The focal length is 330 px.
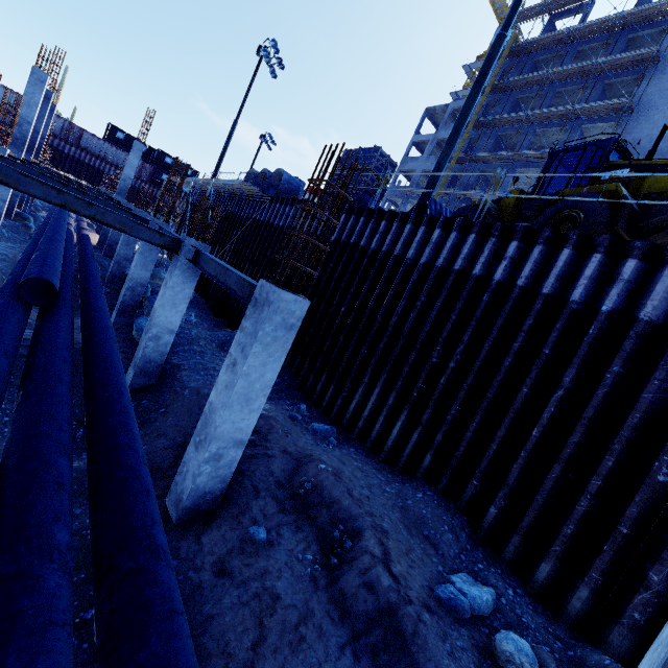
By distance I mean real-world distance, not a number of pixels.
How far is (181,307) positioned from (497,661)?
9.01 metres

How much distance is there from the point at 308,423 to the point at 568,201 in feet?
28.9

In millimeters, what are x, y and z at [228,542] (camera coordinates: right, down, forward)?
(-1562, 3071, 4926)

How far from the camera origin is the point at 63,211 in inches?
802

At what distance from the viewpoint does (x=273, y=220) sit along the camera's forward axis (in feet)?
49.7

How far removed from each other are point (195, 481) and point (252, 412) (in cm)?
130

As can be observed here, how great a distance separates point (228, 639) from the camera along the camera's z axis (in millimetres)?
3812

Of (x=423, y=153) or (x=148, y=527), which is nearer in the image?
(x=148, y=527)

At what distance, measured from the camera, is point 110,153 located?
140 feet

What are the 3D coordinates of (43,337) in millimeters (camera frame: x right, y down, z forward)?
(-5650, 71, 6492)

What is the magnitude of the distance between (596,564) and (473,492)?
1.93 metres

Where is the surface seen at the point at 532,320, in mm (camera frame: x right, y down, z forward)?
(3797, -249, 6379)

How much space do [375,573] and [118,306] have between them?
12503mm

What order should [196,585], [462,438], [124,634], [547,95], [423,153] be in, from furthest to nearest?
[423,153] → [547,95] → [462,438] → [196,585] → [124,634]

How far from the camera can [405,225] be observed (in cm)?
948

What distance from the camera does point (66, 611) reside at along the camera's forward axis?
105 inches

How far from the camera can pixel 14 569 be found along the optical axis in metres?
2.71

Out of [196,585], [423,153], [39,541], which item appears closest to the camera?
[39,541]

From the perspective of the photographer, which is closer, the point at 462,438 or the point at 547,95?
the point at 462,438

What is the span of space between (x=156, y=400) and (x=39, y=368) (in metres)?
3.31

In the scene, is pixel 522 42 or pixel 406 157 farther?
pixel 406 157

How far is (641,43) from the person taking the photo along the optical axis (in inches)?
1158

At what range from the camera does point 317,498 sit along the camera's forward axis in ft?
19.5
